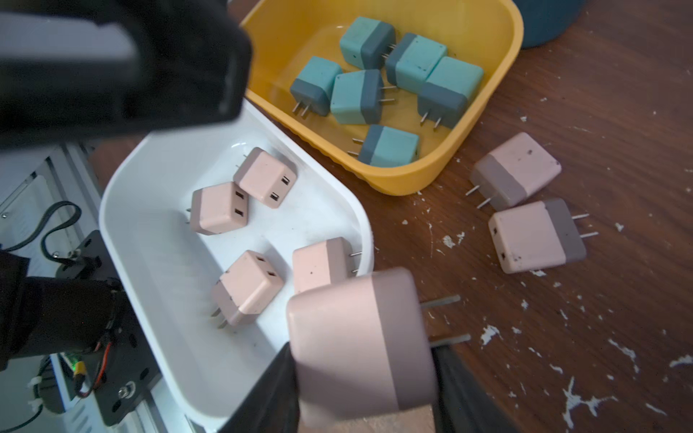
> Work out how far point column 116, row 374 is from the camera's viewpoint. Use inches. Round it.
That's 9 inches.
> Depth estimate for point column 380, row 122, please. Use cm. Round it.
25 centimeters or so.
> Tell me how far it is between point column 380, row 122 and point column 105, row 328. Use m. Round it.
The distance is about 0.34 meters.
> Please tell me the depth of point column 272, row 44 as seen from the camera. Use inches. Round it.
Point column 272, row 44 sits about 11 inches away.
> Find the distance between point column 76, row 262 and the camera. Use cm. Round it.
Roughly 28 centimeters.
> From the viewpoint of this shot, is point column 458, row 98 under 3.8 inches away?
No.
